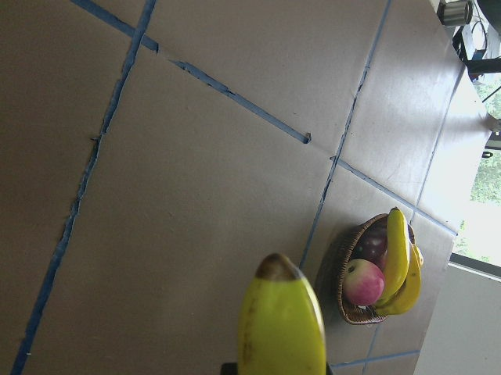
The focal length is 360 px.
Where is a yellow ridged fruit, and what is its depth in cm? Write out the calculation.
Location: (280, 323)
Edges: (240, 314), (321, 314)
Apparent size = 321 - 240 = 81 px
Real size ≈ 2.9 cm
Distance from the camera = focal length · real size / apparent size = 360 · 2.9 / 81 = 12.9 cm
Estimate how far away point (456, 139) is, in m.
1.025
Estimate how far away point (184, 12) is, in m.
0.390
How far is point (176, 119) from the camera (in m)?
0.410
